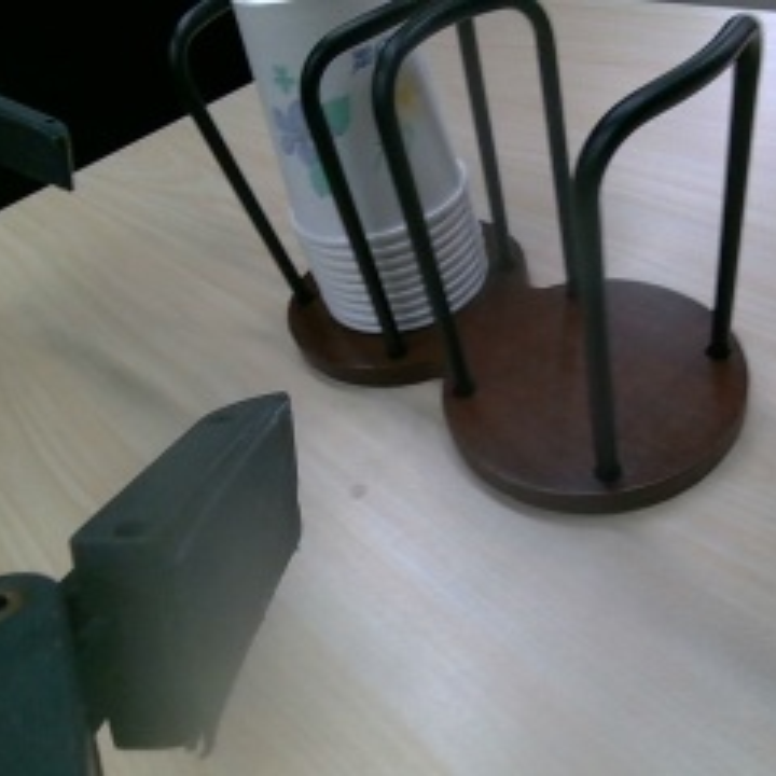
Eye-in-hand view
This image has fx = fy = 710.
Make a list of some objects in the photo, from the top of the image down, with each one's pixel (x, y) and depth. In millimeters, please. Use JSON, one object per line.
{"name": "white paper cup", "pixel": [279, 37], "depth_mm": 213}
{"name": "brown wooden cup holder", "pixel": [590, 396], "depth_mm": 191}

